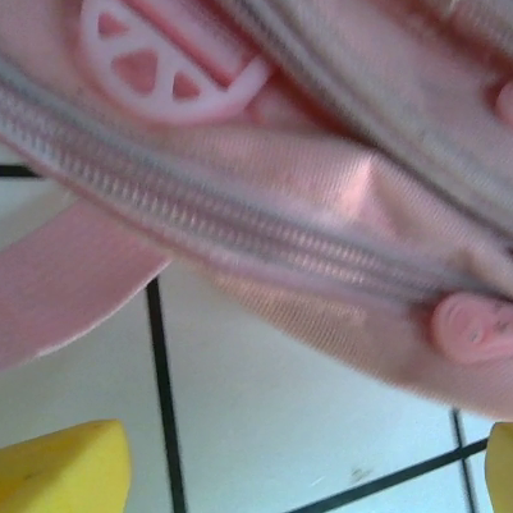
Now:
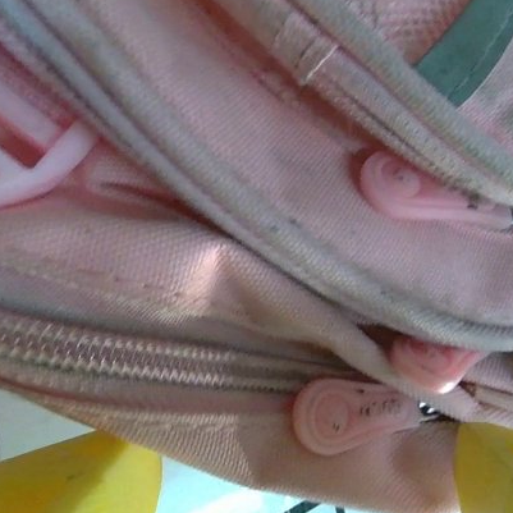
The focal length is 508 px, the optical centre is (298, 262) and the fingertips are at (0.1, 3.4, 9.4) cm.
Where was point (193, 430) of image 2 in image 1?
[343, 320]
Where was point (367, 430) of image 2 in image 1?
[502, 346]
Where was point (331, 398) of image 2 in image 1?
[468, 313]
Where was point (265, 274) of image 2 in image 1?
[409, 187]
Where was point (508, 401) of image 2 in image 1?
out of view
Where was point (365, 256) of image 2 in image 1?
[504, 166]
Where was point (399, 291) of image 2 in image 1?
out of view
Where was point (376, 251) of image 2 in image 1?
out of view
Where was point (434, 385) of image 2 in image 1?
out of view
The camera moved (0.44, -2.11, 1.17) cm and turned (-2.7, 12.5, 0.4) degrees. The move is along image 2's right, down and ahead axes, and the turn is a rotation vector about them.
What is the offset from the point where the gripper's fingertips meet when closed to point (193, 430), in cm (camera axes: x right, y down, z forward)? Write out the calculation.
Same point in image 1: (343, 320)
Lens distortion: small
With the camera's turn undone = (343, 320) rotated by (2.7, -12.5, -0.4) degrees = (232, 296)
Parallax in y = 296 - 430 = -134 px
Pixels from centre = 296 - 262 = 34 px
Depth = (focal length * move down - pixels from centre * move ahead) / parallax = (508 * (-2.11) - 34 * 1.17) / (-134) = (-1071.88 - 39.78) / (-134) = -1111.66 / (-134) = 8.3 cm
Right of the camera = (x - centre x) * depth / focal length = (193 - 298) * 8.3 / 508 = -1.7 cm
Down from the camera = (y - centre y) * depth / focal length = (430 - 262) * 8.3 / 508 = 2.7 cm
Offset = (right, down, depth) - fingertips = (-1.7, 2.7, 8.3) - (0.1, 3.4, 9.4) = (-1.8, -0.7, -1.1) cm
Is that point where the fingertips would close? maybe
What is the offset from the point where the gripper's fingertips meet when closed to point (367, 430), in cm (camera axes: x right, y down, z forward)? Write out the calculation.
Same point in image 1: (502, 346)
Lens distortion: small
With the camera's turn undone = (502, 346) rotated by (2.7, -12.5, -0.4) degrees = (381, 316)
Parallax in y = 316 - 430 = -114 px
Pixels from centre = 316 - 262 = 54 px
Depth = (focal length * move down - pixels from centre * move ahead) / parallax = (508 * (-2.11) - 54 * 1.17) / (-114) = (-1071.88 - 63.18) / (-114) = -1135.06 / (-114) = 10.0 cm
Right of the camera = (x - centre x) * depth / focal length = (367 - 298) * 10.0 / 508 = 1.4 cm
Down from the camera = (y - centre y) * depth / focal length = (430 - 262) * 10.0 / 508 = 3.3 cm
Offset = (right, down, depth) - fingertips = (1.4, 3.3, 10.0) - (0.1, 3.4, 9.4) = (1.3, -0.1, 0.6) cm
Is that point where the fingertips would close? maybe
